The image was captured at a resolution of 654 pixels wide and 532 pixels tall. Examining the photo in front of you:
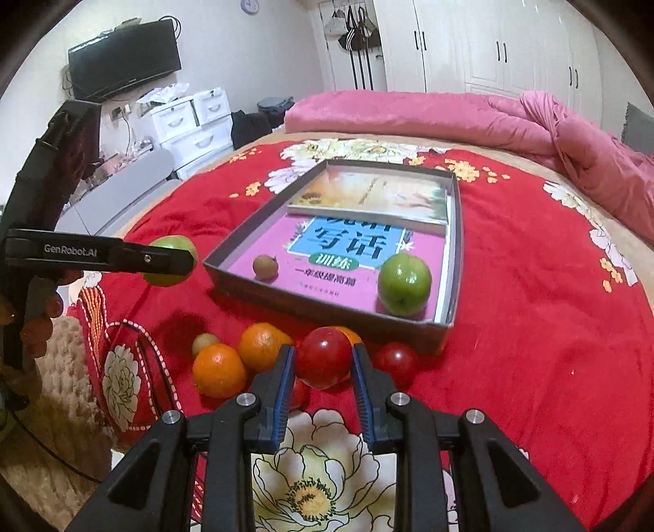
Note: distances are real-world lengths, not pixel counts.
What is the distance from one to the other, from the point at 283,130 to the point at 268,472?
107.0 centimetres

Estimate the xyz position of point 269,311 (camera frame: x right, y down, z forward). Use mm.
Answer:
(-49, 22, 218)

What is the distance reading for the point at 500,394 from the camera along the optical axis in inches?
5.03

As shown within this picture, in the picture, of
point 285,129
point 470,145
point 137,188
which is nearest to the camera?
point 470,145

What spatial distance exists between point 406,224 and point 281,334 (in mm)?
190

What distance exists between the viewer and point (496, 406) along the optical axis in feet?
0.404

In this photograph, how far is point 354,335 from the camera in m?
0.165

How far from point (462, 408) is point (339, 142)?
0.574m

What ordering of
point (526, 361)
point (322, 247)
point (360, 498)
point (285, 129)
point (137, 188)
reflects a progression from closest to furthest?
point (360, 498), point (526, 361), point (322, 247), point (285, 129), point (137, 188)

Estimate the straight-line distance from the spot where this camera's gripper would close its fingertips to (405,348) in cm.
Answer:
5.8

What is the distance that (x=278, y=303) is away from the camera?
0.668ft

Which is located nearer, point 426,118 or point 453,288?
point 453,288

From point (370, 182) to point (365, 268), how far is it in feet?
0.621

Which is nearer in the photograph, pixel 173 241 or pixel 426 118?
pixel 173 241

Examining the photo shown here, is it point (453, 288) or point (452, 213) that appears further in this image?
point (452, 213)

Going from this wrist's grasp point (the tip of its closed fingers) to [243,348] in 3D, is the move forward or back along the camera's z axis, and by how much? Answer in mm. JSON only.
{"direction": "forward", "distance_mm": 41}

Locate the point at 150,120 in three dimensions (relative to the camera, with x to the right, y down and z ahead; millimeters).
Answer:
(-949, -902, 887)

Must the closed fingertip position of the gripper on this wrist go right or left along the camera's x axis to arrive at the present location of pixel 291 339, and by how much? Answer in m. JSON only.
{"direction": "left", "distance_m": 0.027}

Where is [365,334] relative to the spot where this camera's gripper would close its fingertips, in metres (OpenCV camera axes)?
(0.028, -0.002, 0.049)

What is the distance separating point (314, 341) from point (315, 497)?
10.3 cm

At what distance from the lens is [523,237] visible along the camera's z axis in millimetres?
230

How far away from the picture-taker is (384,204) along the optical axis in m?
0.301

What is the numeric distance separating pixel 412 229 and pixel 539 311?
0.167 meters

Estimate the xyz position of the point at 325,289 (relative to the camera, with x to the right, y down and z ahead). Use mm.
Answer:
(1, 2, 222)

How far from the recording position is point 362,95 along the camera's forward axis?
70.6 cm

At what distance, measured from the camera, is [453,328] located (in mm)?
174

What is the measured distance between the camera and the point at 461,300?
0.631 ft
